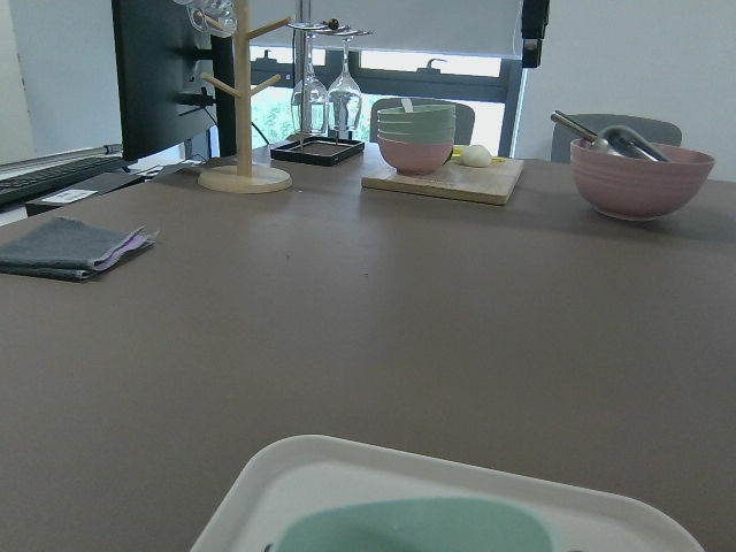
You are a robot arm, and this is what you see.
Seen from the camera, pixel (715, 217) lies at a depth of 81.4 cm.
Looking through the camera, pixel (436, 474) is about 27.4 cm away.
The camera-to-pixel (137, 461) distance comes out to 28.4 cm.
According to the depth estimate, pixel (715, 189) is 100.9 cm from the camera.
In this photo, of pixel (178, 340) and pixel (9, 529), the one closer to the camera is pixel (9, 529).
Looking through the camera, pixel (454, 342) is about 42.1 cm away.
